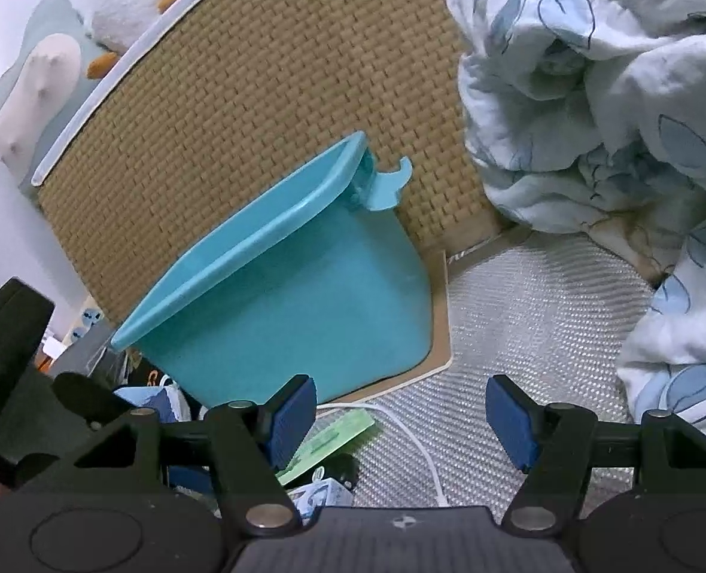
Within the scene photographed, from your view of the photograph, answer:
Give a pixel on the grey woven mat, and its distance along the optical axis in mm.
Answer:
[525, 311], 305 mm

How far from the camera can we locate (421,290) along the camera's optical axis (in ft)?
1.246

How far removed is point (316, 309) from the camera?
0.311 m

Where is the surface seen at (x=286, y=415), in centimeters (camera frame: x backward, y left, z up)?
(-10.6, 1.7, -3.1)

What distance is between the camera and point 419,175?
1.473 feet

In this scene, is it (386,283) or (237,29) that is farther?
(237,29)

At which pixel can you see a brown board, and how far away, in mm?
(439, 336), 346 mm

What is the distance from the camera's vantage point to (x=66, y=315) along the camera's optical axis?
0.697 m

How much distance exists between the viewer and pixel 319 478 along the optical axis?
0.903ft

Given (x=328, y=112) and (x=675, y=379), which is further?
(x=328, y=112)

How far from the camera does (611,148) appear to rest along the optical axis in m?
0.201

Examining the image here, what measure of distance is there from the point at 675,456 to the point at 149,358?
0.381m

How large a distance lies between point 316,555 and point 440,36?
463mm

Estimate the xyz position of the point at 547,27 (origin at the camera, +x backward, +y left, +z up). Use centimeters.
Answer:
(-15.1, -7.8, 10.9)

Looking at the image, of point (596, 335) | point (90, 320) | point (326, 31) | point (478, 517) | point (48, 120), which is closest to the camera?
point (478, 517)

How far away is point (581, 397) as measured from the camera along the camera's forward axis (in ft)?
0.694

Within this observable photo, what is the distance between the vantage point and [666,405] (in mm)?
138

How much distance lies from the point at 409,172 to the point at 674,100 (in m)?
0.216

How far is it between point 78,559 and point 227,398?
35.0cm
